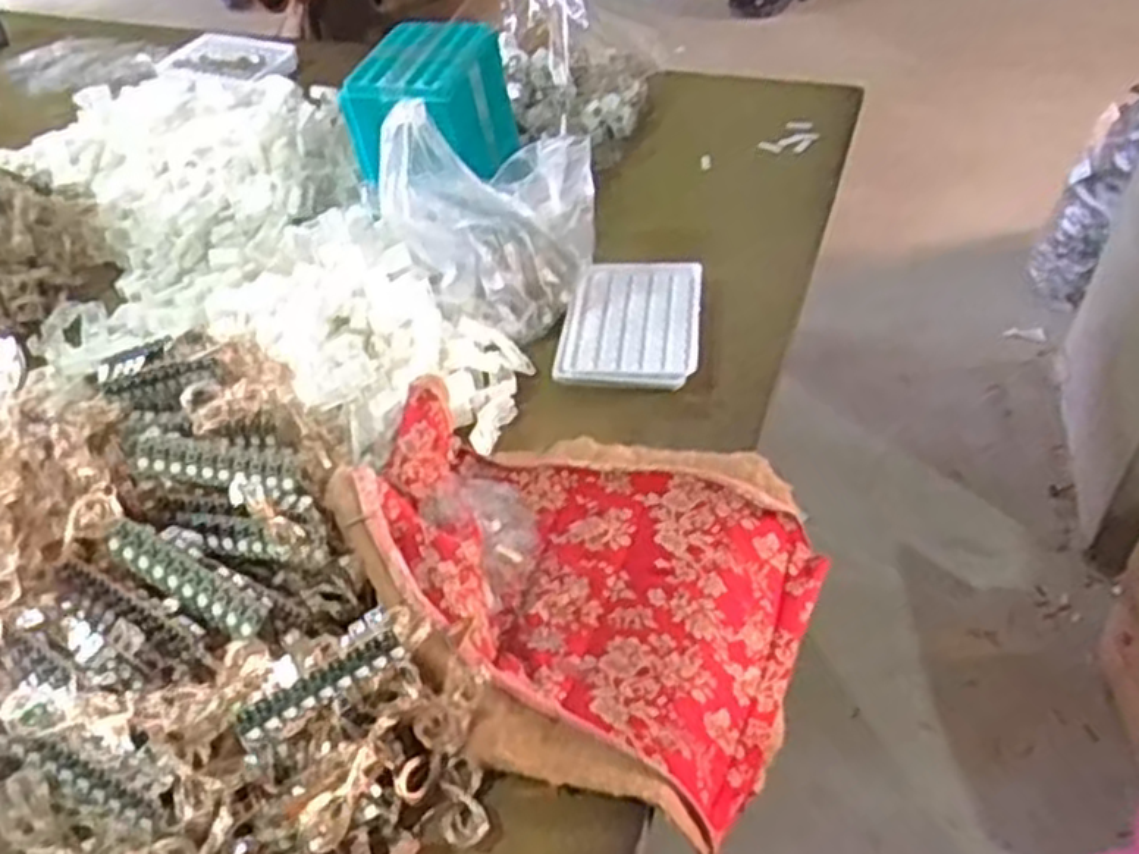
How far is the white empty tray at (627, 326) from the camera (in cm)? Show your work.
Endpoints: (561, 328), (700, 327)
Actual span ≈ 10.4 cm
Apparent span = √((700 - 561)² + (328 - 327)²) = 139 px
Focal length ≈ 1010 px
Distance from the camera = focal length × actual span / apparent span = 1010 × 10.4 / 139 = 75.6 cm
